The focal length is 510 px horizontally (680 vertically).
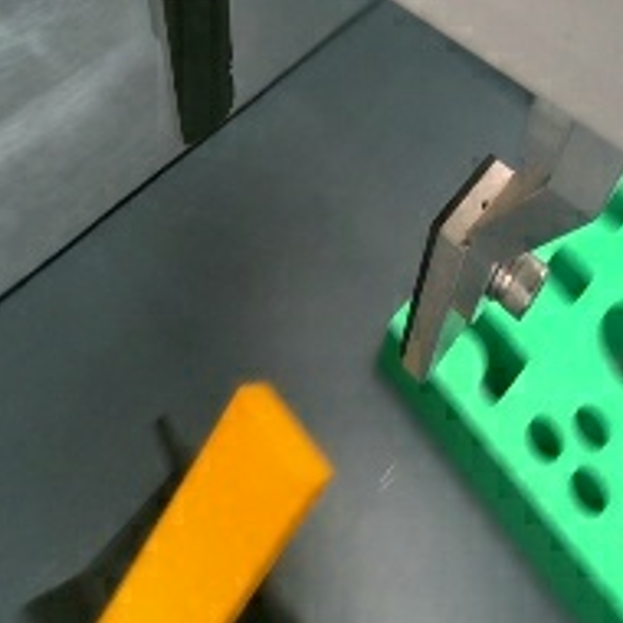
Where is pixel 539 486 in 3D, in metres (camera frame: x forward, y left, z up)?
(0.310, -0.135, -0.078)

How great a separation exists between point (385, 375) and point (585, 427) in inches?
5.19

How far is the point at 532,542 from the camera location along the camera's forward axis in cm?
32.7

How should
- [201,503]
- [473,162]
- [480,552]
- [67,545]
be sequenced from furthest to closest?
[473,162], [480,552], [67,545], [201,503]

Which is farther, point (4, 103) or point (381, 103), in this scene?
point (381, 103)

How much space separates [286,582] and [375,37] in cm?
40.8

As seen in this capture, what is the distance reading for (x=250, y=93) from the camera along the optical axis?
0.47 m

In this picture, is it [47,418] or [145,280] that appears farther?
[145,280]

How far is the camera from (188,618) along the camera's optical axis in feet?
0.79

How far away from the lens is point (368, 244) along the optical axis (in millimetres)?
430

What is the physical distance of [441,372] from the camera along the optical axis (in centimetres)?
33.2

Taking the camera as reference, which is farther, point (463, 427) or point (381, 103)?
point (381, 103)

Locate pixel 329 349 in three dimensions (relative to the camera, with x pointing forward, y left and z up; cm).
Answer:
(38.8, -1.3, -2.1)

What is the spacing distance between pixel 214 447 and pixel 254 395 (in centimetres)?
2.7

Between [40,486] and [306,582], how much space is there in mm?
181

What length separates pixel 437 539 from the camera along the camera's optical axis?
34.2 cm

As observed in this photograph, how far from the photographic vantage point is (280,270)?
41.1 cm

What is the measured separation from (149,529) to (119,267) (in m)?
0.16

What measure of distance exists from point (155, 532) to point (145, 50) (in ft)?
0.99

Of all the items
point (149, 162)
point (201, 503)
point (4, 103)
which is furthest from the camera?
point (149, 162)

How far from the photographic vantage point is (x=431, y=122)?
0.49 meters

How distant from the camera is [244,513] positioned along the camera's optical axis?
233 millimetres

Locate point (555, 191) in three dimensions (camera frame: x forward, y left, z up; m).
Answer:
(0.097, -0.045, 0.017)
